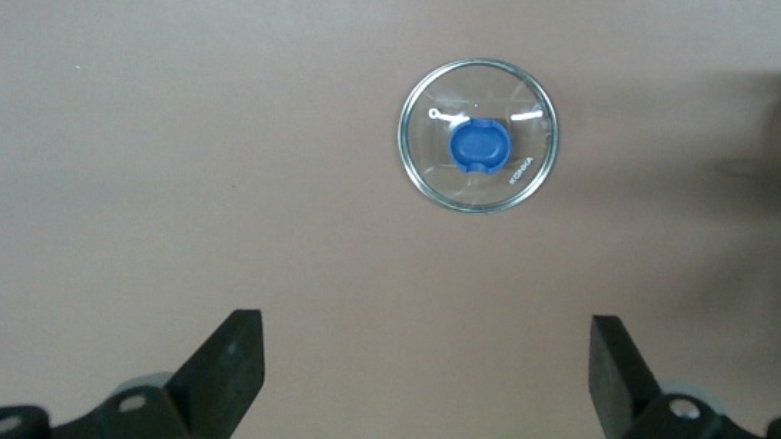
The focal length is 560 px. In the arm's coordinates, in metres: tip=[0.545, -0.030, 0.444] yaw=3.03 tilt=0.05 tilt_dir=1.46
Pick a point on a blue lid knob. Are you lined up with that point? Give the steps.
Blue lid knob: pixel (481, 142)
Spot straight below the gripper: (452, 145)
Error right in the picture ~ 0.029 m
Error up in the picture ~ 0.004 m
Picture right, in the arm's axes = (cos(yaw), sin(yaw)) = (cos(3.03), sin(3.03)) = (-0.994, 0.111)
Picture up, in the arm's axes = (-sin(yaw), cos(yaw)) = (-0.111, -0.994)
Move = error right * picture right + error up * picture up = 0.029 * (-0.994, 0.111) + 0.004 * (-0.111, -0.994) = (-0.029, -0.001) m
Target = tip + move = (0.545, -0.030) + (-0.029, -0.001) = (0.516, -0.031) m
Distance to move = sqrt((-0.029)**2 + (-0.001)**2) = 0.029 m
Lined up (within 0.02 m)? 0.029 >= 0.02, so no
